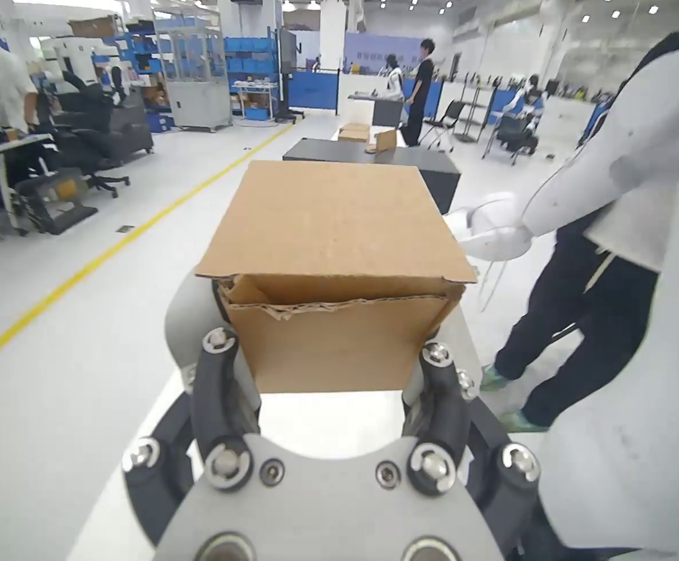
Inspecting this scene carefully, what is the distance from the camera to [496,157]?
499.7 centimetres

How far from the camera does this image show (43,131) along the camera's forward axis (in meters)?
2.175

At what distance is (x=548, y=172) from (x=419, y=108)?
2.404 m

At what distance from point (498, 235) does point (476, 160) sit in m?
5.094

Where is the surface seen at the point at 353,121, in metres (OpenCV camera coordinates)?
(0.125, -1.417, 2.413)

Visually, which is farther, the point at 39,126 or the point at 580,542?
the point at 39,126

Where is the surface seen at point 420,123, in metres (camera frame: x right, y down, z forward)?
(1.417, -2.737, 4.727)

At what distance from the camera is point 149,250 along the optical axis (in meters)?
2.018

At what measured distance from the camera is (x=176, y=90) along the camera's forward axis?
4.824 m

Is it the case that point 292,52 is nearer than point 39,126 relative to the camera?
No

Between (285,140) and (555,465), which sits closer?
(555,465)

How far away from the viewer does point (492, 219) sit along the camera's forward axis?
0.504 m

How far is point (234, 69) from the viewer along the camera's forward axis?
19.413ft

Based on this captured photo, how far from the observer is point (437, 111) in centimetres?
633.5

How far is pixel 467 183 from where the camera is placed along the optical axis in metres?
3.763

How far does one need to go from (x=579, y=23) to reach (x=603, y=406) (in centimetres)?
873.0

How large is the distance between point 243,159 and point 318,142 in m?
3.088

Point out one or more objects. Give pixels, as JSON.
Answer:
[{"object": "carton", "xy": [334, 298]}]
